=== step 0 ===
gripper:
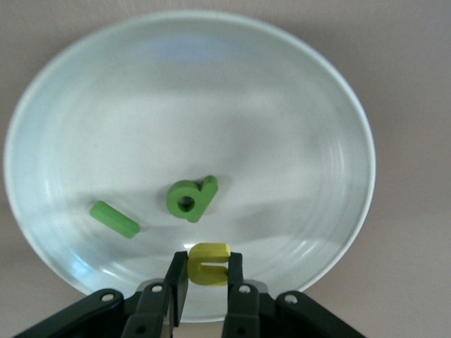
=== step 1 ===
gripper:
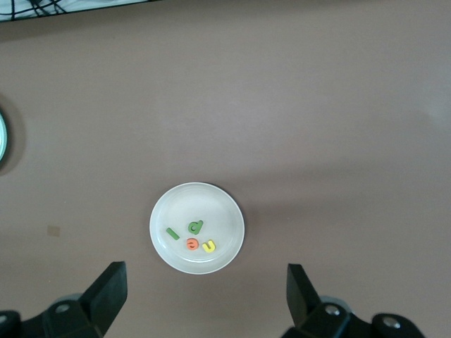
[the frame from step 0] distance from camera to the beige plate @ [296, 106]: 149 mm
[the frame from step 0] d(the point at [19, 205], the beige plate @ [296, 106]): 159 mm
